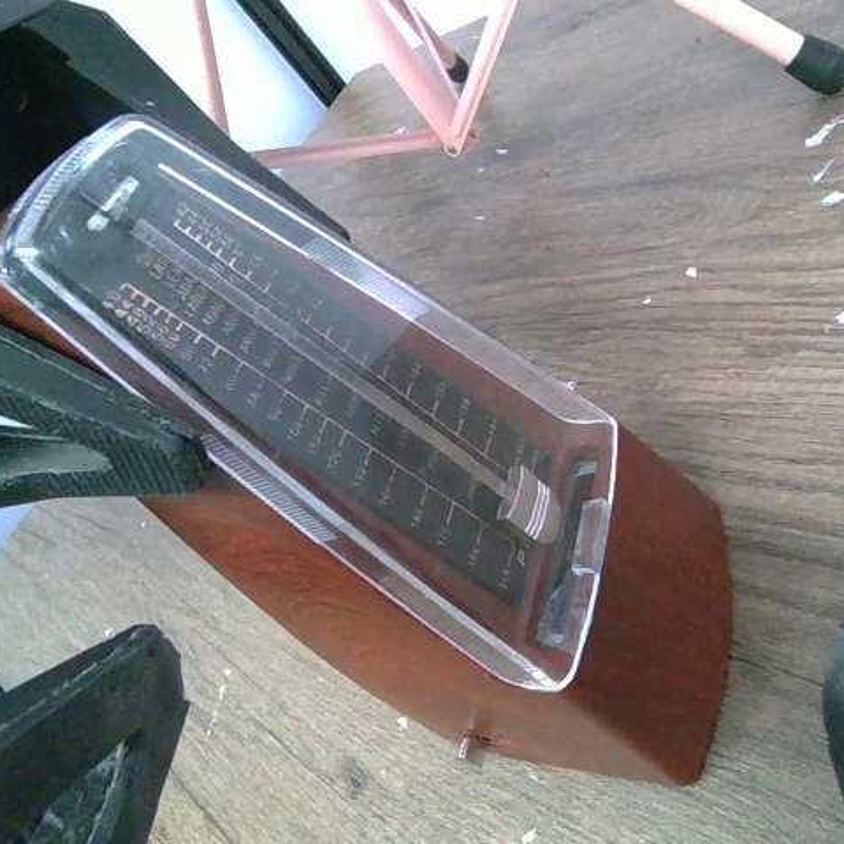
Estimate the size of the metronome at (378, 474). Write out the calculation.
True span ≈ 20.3 cm
Endpoints: (10, 213), (716, 714)
Apparent span = √((716 − 10)² + (714 − 213)²) = 866 px
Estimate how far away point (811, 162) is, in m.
0.304
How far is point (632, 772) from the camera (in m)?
0.194
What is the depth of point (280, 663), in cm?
31.8
